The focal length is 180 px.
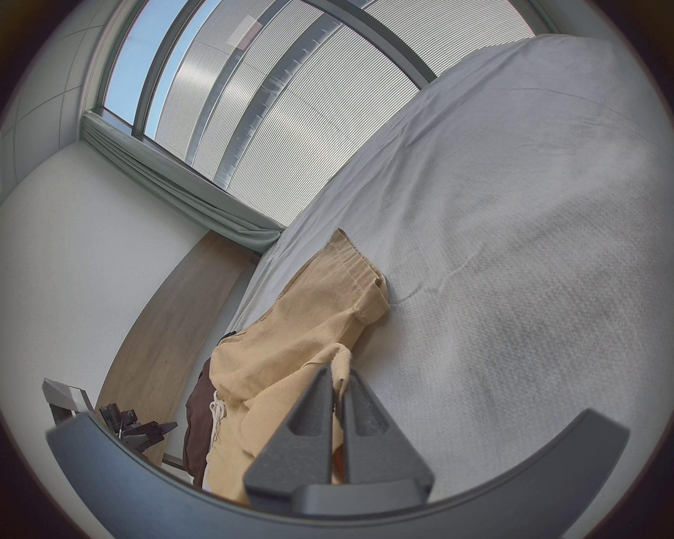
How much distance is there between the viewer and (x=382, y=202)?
0.26 meters

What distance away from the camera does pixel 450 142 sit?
18.8 cm

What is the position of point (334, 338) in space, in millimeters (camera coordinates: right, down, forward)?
(-1, 45, 117)

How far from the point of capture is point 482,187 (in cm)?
11.7

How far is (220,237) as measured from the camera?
1241 mm

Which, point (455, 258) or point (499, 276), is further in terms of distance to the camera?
point (455, 258)

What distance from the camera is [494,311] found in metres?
0.07

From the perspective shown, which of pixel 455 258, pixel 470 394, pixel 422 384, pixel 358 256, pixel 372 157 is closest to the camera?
pixel 470 394

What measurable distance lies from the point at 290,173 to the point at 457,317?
1228mm

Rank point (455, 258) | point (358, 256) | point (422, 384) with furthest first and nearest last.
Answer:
point (358, 256)
point (455, 258)
point (422, 384)

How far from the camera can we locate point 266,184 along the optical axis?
112.4 centimetres

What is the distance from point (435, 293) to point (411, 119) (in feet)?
1.77

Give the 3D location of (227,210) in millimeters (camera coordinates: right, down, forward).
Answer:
(-750, -413, 1115)

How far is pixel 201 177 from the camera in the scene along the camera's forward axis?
1030 mm

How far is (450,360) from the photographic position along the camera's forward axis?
0.08 m

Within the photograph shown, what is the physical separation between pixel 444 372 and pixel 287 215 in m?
1.33

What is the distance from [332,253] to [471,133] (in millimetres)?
255

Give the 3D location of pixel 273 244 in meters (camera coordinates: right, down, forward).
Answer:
(-0.437, -0.184, 1.249)

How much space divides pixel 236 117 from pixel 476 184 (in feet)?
4.38

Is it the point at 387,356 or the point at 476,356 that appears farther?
the point at 387,356

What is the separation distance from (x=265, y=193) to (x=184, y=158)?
74.9cm

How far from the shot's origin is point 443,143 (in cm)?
20.2

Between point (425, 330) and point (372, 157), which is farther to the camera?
point (372, 157)
